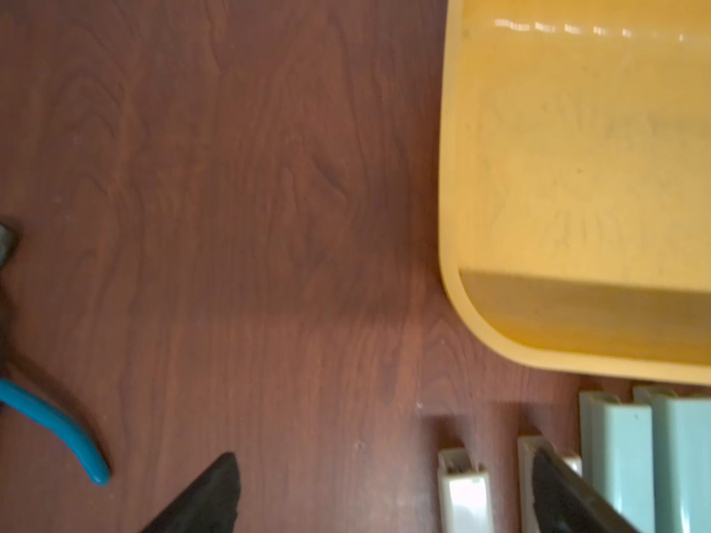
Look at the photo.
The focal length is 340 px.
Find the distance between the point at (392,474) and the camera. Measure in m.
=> 0.21 m.
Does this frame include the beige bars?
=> Yes.
